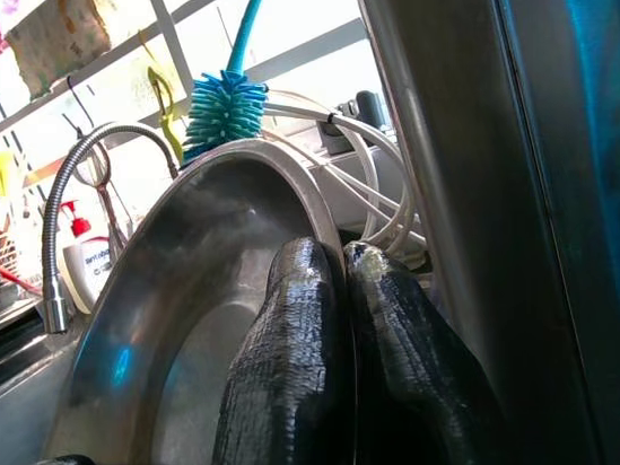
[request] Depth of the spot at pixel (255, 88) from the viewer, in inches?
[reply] Estimated at 13.7 inches.
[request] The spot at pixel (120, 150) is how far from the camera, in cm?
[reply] That's 66.1 centimetres.
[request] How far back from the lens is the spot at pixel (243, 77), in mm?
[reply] Roughly 344 millimetres.
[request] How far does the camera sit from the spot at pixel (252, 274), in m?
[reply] Close to 0.189 metres.
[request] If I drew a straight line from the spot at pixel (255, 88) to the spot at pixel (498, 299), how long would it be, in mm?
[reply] I get 251 millimetres.
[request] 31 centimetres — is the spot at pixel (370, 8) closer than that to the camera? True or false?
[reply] true
